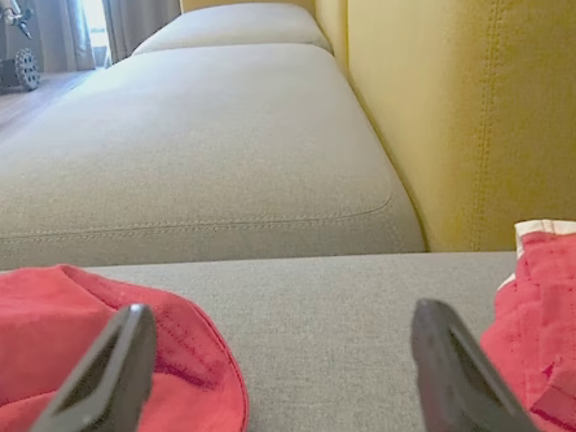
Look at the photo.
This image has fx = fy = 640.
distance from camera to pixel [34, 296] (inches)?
10.0 inches
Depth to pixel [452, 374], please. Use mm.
86 millimeters
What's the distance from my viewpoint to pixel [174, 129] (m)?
0.801 meters
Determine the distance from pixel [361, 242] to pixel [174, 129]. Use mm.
304 millimeters
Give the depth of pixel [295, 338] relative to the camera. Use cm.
33.1 centimeters
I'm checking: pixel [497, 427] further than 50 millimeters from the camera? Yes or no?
yes
